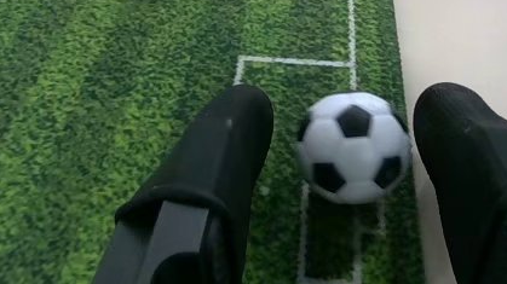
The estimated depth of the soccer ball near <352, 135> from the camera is 4 inches.
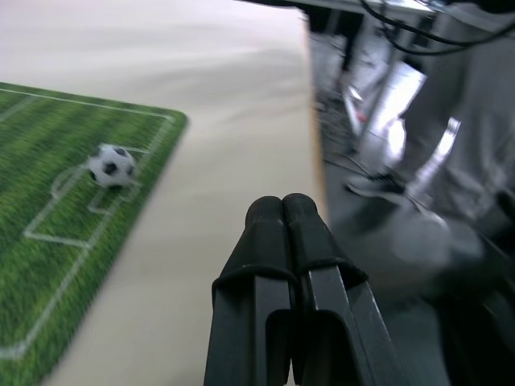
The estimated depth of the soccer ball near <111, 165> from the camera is 7 inches.
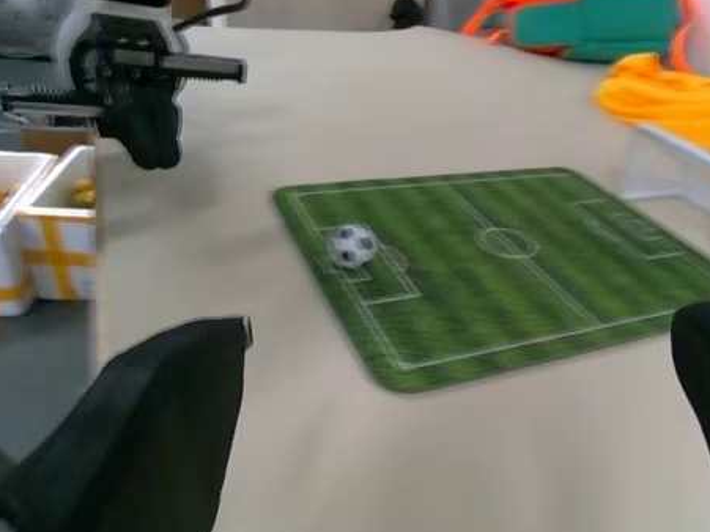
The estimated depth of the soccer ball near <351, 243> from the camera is 13 inches.
